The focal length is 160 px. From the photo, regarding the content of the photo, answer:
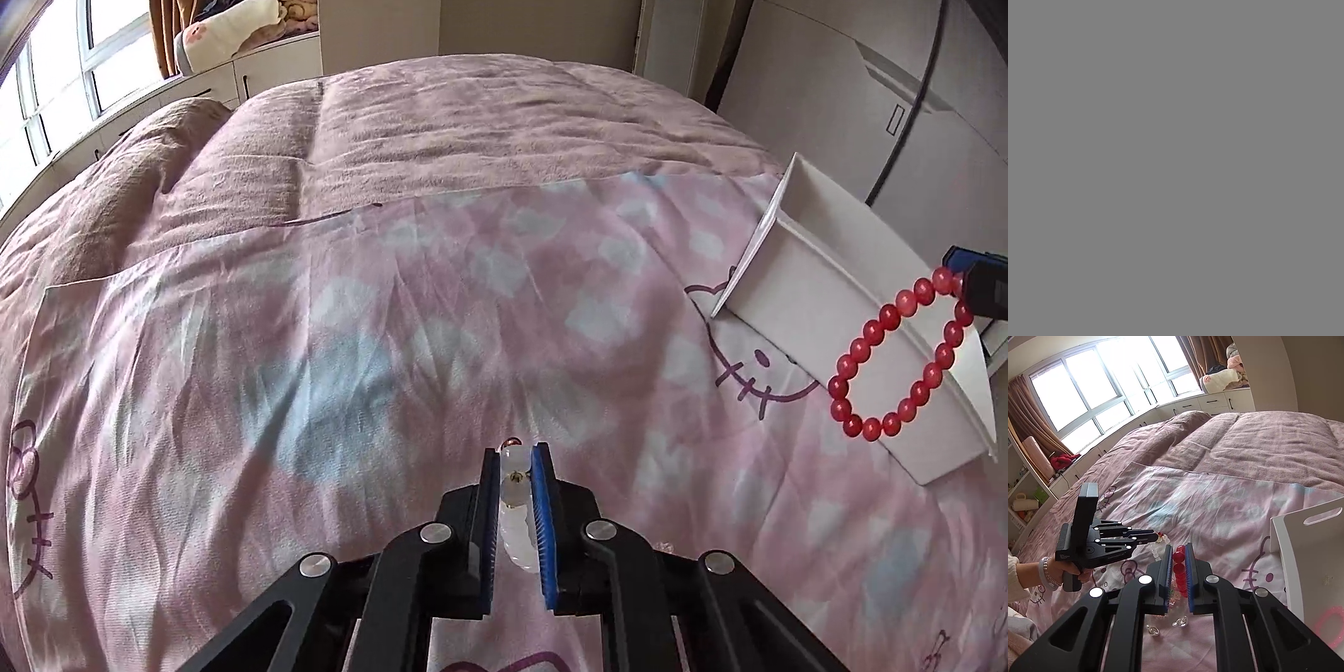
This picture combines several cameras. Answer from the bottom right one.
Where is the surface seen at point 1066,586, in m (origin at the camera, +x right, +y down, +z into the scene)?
(-0.215, 0.159, 0.223)

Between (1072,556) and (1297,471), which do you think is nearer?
(1072,556)

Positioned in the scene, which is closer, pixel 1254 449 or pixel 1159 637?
pixel 1159 637

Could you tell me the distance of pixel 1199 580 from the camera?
0.076 m

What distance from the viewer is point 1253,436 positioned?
507mm

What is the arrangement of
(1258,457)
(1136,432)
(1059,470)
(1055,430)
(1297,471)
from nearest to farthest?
(1297,471)
(1258,457)
(1136,432)
(1059,470)
(1055,430)

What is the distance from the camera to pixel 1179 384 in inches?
82.07

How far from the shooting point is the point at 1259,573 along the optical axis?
0.726 feet

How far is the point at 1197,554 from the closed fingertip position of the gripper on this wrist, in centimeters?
18.4

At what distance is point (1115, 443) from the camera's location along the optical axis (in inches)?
67.32

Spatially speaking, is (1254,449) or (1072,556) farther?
(1254,449)

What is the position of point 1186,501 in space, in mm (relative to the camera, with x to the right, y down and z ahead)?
(26, -5, 390)

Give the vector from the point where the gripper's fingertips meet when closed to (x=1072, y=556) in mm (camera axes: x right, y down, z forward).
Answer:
(-156, 36, 60)

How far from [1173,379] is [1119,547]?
279.8 centimetres

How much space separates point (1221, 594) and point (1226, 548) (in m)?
0.233

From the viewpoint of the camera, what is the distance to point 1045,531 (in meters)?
0.745

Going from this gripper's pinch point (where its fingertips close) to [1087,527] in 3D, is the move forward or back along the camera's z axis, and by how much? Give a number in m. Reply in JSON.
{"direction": "forward", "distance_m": 0.063}

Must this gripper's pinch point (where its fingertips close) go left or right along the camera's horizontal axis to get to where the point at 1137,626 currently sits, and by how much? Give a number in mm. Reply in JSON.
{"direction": "left", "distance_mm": 18}

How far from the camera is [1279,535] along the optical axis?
159 mm

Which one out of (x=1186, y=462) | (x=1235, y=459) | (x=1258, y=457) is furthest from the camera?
(x=1186, y=462)

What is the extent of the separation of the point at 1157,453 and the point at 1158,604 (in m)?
0.631

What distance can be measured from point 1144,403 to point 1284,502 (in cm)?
310.6

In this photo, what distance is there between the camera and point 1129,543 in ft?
0.800

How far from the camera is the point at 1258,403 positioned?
97.7cm

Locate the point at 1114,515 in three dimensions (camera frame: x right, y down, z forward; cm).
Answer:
(-18.8, 3.6, 45.7)

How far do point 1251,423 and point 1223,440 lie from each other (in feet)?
0.597

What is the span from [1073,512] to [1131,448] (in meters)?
0.525
